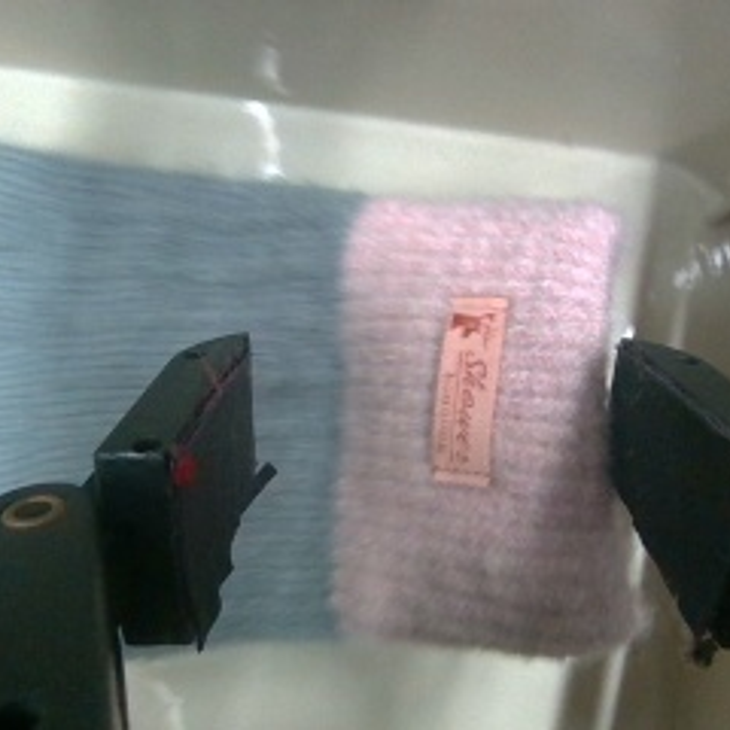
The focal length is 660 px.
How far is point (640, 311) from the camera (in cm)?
15.8
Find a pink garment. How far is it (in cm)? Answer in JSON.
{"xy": [476, 567], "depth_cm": 9.7}
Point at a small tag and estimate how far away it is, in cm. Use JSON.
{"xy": [463, 409], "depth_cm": 10.2}
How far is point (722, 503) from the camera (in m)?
0.070
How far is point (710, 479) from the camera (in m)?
0.073
